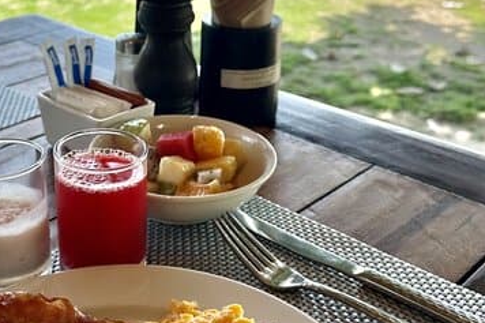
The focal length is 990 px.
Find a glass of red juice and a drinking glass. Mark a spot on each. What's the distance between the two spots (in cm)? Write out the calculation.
Glass of red juice: at (101, 198), depth ≈ 59.3 cm
Drinking glass: at (0, 214), depth ≈ 58.7 cm
Offset in the image plane ≈ 6.1 cm
Depth offset = 59.3 − 58.7 = 0.6 cm
Distance = √(offset in the image plane² + depth offset²) = √(6.1² + 0.6²) = 6.1 cm
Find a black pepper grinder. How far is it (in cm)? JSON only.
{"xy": [166, 36], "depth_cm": 80.1}
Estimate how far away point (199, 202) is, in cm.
64.1
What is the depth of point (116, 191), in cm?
59.4
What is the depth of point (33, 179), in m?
0.593
